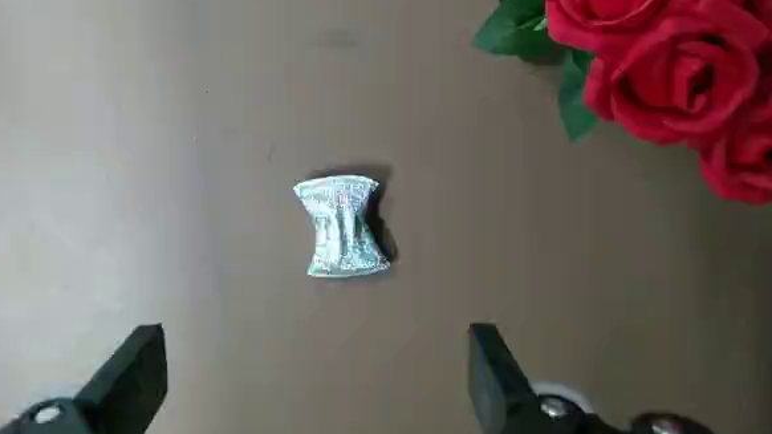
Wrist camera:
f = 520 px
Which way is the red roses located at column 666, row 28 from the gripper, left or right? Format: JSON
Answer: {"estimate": "right"}
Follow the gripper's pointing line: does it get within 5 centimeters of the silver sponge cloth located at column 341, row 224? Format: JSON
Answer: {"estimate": false}
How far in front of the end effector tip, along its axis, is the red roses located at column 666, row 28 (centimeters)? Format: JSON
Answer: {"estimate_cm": 7.2}
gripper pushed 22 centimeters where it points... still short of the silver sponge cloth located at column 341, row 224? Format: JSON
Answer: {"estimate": true}
